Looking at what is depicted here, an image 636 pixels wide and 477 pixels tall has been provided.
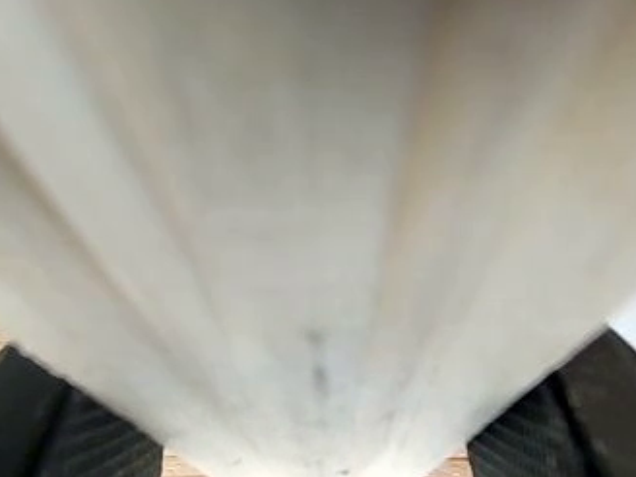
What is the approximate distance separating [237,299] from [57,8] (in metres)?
0.029

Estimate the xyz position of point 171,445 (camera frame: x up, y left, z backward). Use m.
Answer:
(-0.026, 0.019, -0.076)

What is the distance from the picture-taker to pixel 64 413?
0.198 feet

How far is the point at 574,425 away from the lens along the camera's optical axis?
61 millimetres

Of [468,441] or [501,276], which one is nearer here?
[501,276]

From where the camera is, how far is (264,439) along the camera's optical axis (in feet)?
0.239

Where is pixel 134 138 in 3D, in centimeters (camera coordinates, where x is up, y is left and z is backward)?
(0.7, 1.3, -4.1)

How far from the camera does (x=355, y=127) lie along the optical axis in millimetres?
41

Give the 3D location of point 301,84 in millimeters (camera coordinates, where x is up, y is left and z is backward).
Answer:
(10, 1, -39)

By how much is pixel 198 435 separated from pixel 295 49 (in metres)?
0.053

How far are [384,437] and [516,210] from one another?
0.038 m

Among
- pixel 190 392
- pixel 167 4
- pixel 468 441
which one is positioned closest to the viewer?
pixel 167 4

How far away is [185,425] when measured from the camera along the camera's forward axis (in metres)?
0.071

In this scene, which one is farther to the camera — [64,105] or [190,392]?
[190,392]

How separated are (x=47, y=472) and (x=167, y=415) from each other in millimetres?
15

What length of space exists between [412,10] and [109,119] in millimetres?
22

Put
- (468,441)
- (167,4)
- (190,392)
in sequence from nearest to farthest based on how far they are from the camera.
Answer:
(167,4)
(190,392)
(468,441)

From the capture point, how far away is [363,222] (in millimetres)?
47

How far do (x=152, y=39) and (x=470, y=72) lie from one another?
21 mm

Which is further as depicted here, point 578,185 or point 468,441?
point 468,441

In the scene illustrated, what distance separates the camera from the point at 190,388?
0.213ft

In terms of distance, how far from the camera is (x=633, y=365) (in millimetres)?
66

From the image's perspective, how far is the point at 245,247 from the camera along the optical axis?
4.9cm
